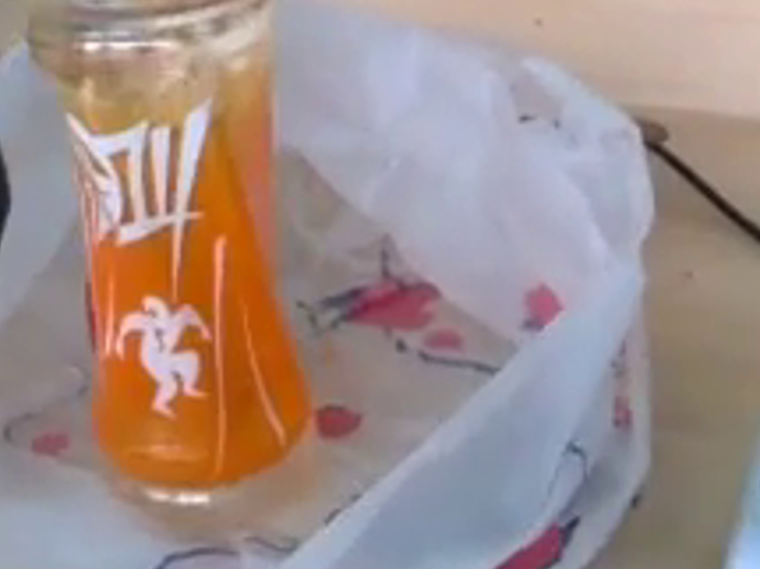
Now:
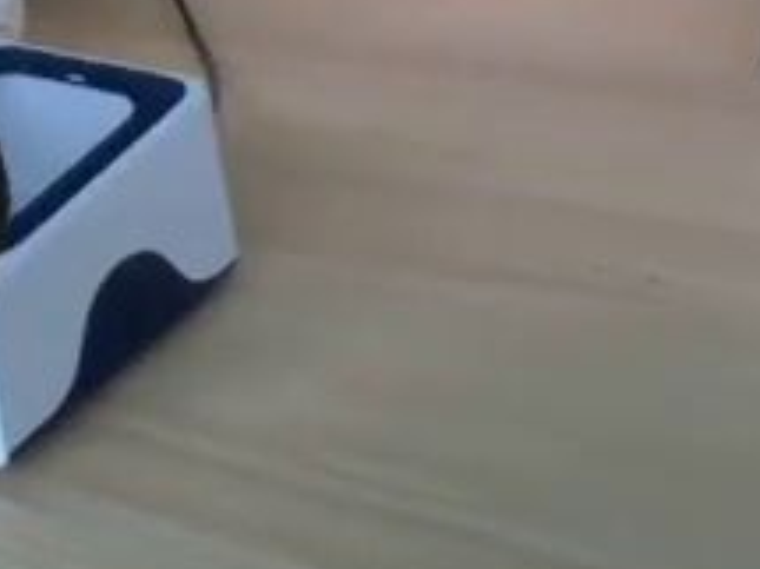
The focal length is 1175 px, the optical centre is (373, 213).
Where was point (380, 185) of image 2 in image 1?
out of view
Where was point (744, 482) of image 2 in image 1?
out of view
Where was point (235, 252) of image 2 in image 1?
out of view
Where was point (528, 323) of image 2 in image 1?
out of view
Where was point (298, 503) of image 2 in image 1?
out of view
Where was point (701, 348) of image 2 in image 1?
out of view
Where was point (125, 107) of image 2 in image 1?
out of view
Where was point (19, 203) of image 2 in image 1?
out of view
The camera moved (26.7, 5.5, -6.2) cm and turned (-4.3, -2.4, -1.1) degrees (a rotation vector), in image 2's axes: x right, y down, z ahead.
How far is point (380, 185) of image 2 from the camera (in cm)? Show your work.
In image 1: out of view, so can't triangulate
Depth by eye ~ 43.4 cm
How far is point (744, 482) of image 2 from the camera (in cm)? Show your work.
In image 1: out of view, so can't triangulate
Depth by eye ~ 29.7 cm
